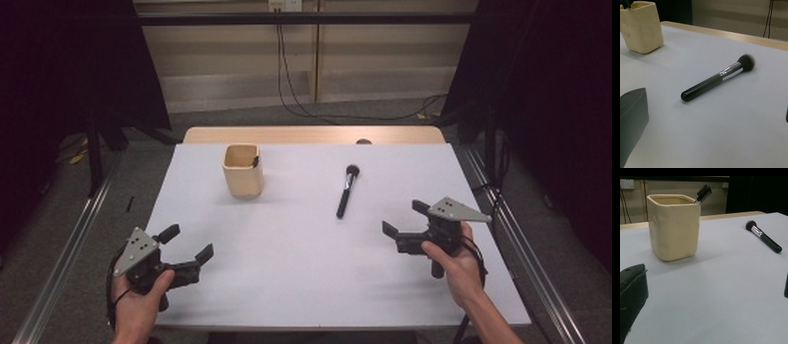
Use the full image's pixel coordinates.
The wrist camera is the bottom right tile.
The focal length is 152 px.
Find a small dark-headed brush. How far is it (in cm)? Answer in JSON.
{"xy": [702, 193], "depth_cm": 25.3}
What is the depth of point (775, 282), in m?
0.27
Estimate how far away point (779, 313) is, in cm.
21.4
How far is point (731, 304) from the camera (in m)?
0.22
